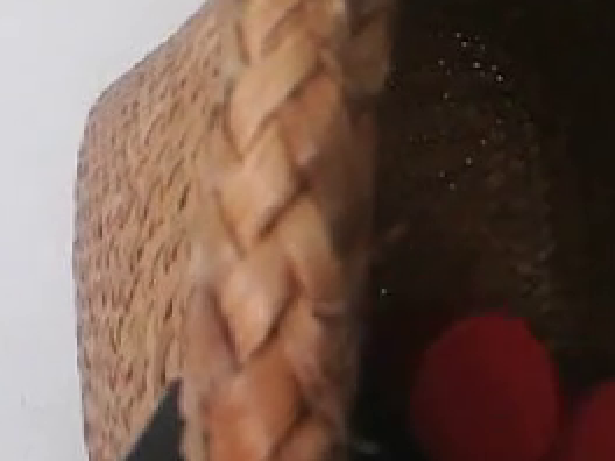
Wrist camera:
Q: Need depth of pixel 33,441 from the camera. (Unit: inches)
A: 17.0 inches
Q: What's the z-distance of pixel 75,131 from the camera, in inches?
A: 21.4 inches
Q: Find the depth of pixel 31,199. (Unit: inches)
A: 20.1 inches
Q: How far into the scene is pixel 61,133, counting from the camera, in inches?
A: 21.3 inches
